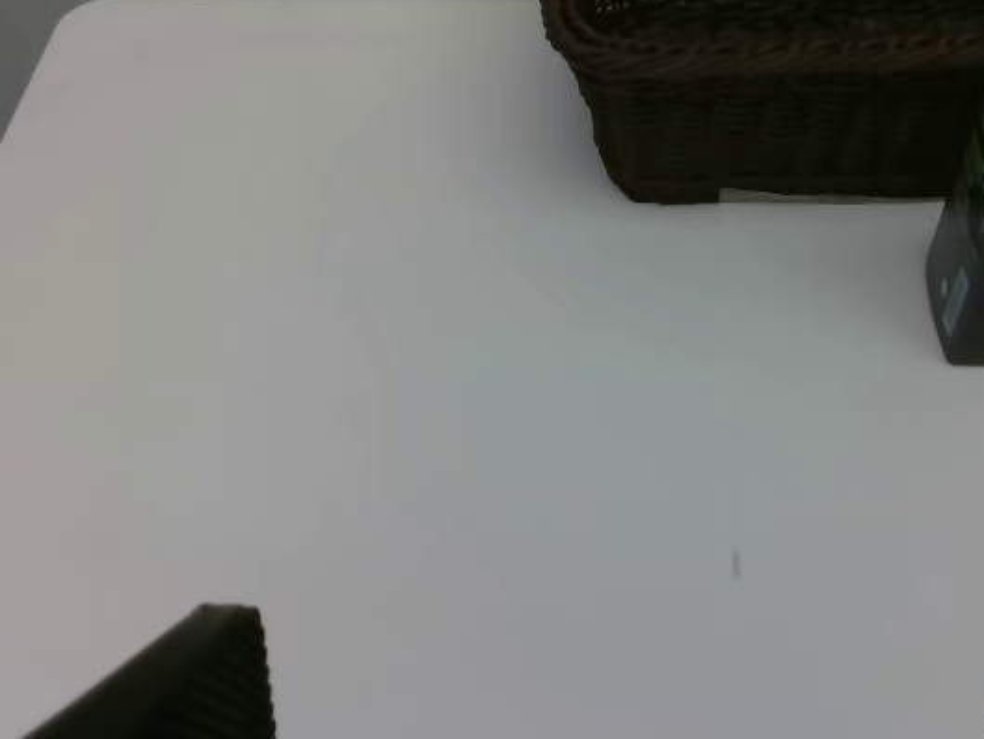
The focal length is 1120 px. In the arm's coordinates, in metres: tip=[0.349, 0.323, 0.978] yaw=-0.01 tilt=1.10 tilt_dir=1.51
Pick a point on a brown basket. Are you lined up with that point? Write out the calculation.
Brown basket: at (787, 49)
Where the gripper would land if it went straight down: below the image
Gap right in the image ≈ 0.088 m
Gap up in the image ≈ 0.331 m
Image right, in the arm's axes = (cos(yaw), sin(yaw)) = (cos(-0.01), sin(-0.01)) = (1.000, -0.010)
Image up, in the arm's axes = (-sin(yaw), cos(yaw)) = (0.010, 1.000)
Move = gap right × image right + gap up × image up = 0.088 × (1.000, -0.010) + 0.331 × (0.010, 1.000) = (0.091, 0.330) m
Goal = tip + move = (0.349, 0.323) + (0.091, 0.330) = (0.440, 0.653) m
Distance to move = √(0.091² + 0.330²) = 0.342 m
Lined up (within 0.02 m)? 0.342 ≥ 0.02, so no
